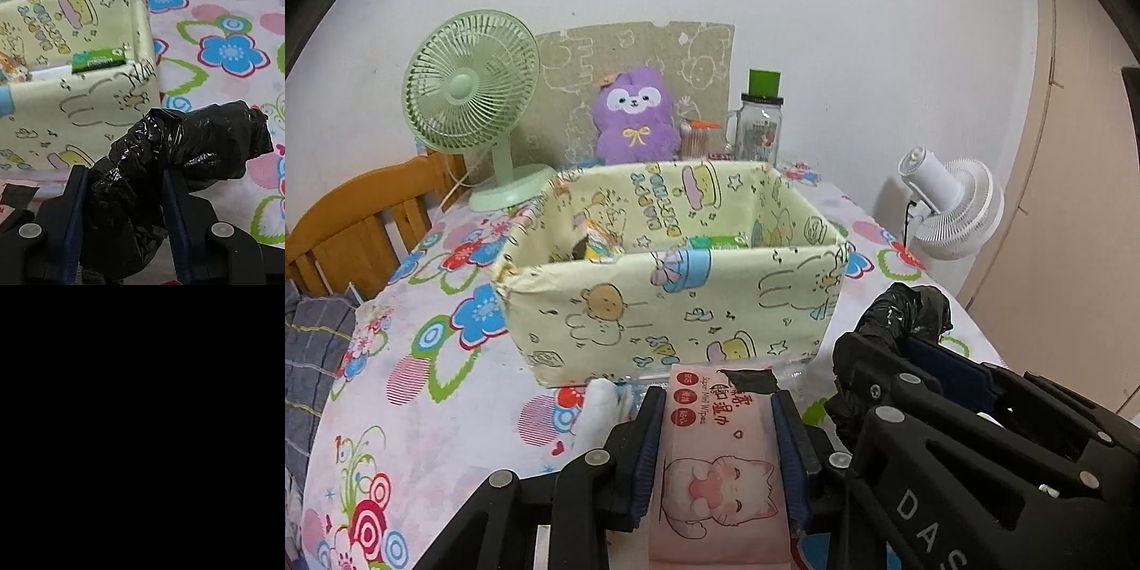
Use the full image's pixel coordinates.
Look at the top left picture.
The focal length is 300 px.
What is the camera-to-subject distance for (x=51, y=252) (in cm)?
7.5

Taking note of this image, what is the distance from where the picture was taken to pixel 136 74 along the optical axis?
5.99 inches

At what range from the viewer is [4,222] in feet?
0.387

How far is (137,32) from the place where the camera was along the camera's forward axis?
0.178 meters

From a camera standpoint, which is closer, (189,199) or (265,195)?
(189,199)

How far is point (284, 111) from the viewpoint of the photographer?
243 millimetres

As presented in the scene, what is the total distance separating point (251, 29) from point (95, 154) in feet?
0.844

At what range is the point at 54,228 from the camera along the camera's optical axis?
8.3cm

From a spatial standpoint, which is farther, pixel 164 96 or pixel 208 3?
pixel 208 3

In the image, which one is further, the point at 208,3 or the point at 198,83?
the point at 208,3

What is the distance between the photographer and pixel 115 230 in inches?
4.30

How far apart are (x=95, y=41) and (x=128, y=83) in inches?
6.00

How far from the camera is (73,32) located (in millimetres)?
275

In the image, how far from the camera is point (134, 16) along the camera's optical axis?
0.643 ft

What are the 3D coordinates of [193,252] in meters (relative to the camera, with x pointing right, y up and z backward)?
(0.014, -0.030, -0.076)

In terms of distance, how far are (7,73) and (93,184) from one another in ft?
0.689

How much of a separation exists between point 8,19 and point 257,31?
0.944ft

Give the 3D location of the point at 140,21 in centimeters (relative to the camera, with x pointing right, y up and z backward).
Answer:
(-0.1, 7.8, -18.2)

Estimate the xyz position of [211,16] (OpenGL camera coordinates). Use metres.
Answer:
(0.094, 0.164, -0.360)

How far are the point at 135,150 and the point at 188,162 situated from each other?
2.2cm

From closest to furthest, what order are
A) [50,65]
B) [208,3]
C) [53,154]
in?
[53,154]
[50,65]
[208,3]

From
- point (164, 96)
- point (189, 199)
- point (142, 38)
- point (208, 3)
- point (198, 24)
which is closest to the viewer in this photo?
point (189, 199)

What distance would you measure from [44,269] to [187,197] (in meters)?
0.052
